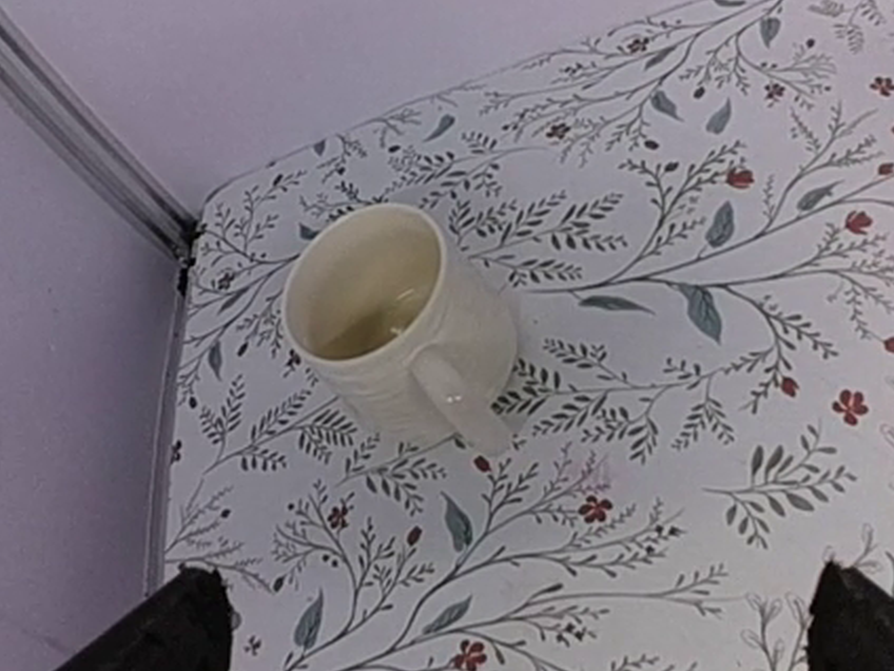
Input: The cream mug, relative to the gripper: left side or right side? Tell me briefly.
Output: That's left.
Input: fingertips to the cream mug, forward component along the gripper's axis only? Tell me briefly.
Output: Estimated 193 mm.
